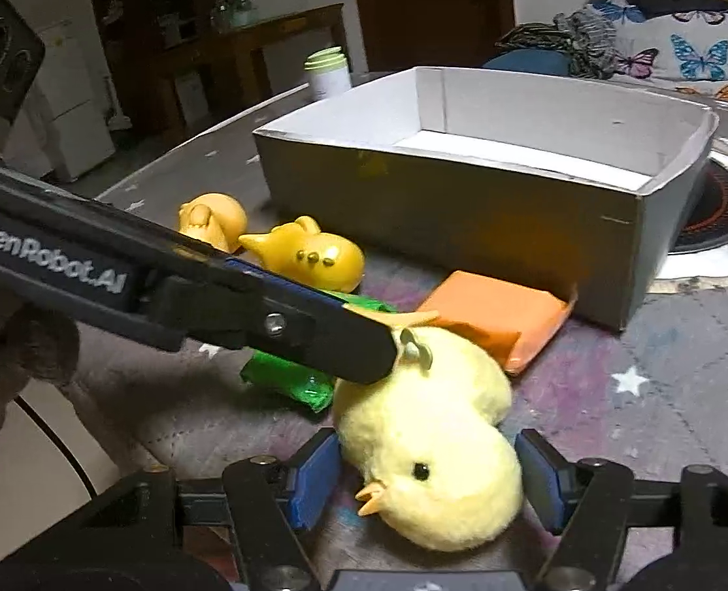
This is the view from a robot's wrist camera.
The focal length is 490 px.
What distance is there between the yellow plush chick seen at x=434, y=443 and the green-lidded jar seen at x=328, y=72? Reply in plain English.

Somewhere around 660 mm.

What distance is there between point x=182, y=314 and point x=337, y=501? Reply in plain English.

Somewhere around 108 mm.

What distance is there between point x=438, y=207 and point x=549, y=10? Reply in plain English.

Somewhere around 2063 mm.

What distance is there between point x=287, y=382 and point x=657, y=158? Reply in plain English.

Somewhere around 306 mm.

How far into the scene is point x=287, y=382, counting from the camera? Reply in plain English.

205 mm or so.

